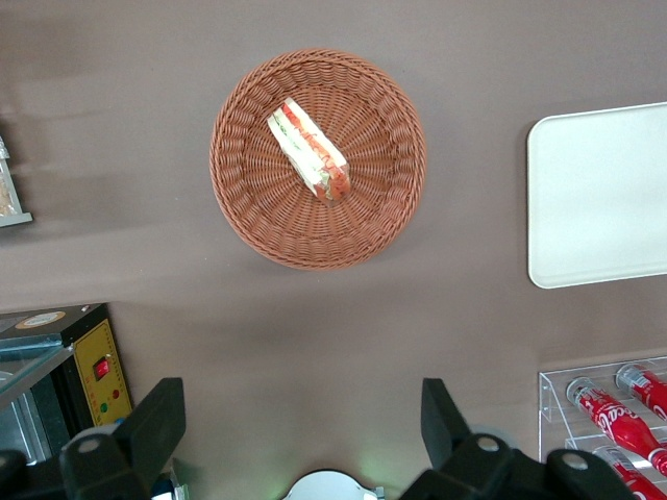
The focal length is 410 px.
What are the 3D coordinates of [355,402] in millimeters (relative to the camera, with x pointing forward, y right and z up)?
(696, 34, -254)

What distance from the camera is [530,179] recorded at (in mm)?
611

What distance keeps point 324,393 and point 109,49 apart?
2.010 ft

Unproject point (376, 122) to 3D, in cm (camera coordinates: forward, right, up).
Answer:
(57.6, 5.8, 19.0)

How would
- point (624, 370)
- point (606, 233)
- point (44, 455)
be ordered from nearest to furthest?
point (44, 455) → point (606, 233) → point (624, 370)

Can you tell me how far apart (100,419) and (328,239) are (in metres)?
0.42

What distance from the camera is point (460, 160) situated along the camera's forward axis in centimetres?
60.4

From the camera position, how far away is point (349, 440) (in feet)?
2.34

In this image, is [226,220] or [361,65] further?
[226,220]

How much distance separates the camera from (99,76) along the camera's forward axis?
22.18 inches

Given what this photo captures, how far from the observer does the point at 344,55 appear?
51.5cm

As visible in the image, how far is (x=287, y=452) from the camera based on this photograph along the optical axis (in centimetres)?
71.6

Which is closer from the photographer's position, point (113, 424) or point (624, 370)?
point (113, 424)

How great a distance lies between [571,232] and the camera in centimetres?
63.3

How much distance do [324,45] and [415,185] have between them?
23.4cm

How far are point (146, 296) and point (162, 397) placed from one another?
0.57m

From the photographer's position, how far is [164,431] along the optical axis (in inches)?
5.17

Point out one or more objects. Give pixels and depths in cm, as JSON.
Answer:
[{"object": "basket", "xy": [364, 218], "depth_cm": 60.4}, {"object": "sandwich", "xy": [309, 150], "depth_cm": 49.7}, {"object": "tray", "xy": [598, 198], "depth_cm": 62.1}]
